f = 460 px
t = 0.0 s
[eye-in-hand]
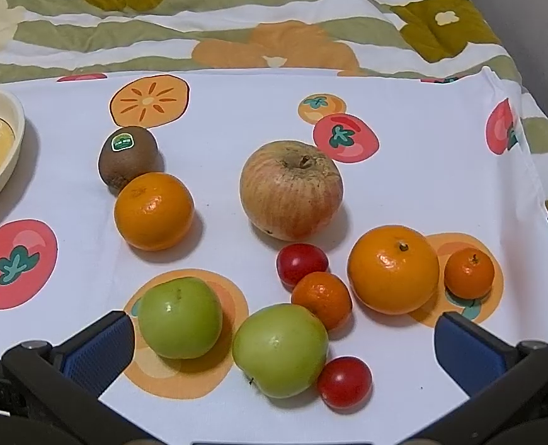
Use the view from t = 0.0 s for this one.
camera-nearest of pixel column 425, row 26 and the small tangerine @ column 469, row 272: the small tangerine @ column 469, row 272
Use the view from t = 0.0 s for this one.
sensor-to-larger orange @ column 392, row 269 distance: 290 mm
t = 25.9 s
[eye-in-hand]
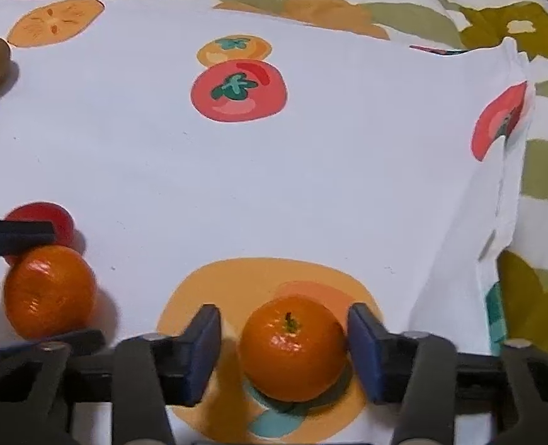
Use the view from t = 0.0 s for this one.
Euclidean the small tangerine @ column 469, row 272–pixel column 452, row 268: 14 mm
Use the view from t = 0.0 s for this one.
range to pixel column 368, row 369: 278 mm
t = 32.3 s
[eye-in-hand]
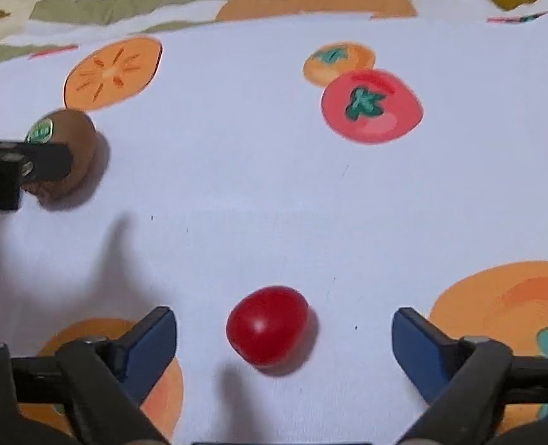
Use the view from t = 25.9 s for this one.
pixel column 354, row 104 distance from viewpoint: 269 mm
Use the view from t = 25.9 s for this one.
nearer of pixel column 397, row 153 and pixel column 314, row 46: pixel column 397, row 153
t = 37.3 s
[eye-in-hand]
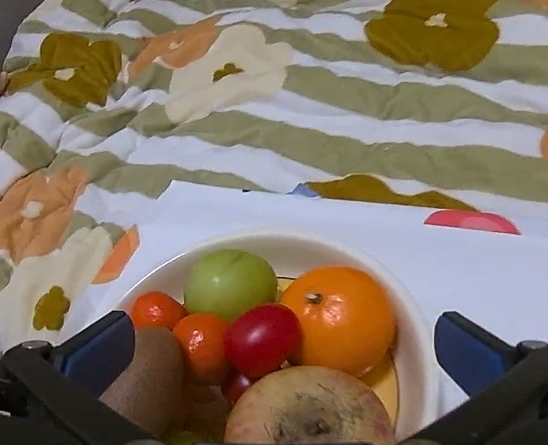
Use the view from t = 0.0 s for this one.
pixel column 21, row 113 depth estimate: 393 mm
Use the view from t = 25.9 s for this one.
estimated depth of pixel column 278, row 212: 218 mm
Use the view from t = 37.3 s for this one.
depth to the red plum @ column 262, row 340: 205 mm
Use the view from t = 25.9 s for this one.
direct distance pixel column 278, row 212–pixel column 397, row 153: 75 mm
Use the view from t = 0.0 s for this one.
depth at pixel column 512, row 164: 360 mm
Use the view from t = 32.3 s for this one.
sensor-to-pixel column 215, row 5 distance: 674 mm
